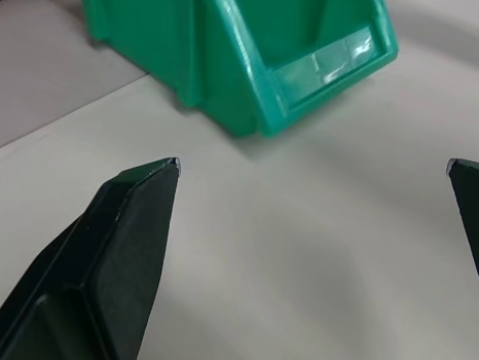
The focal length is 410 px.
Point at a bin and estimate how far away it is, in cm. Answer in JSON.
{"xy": [222, 18], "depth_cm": 15.8}
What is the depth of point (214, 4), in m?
0.16
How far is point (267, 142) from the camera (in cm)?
20.9
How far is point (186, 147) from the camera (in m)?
0.20
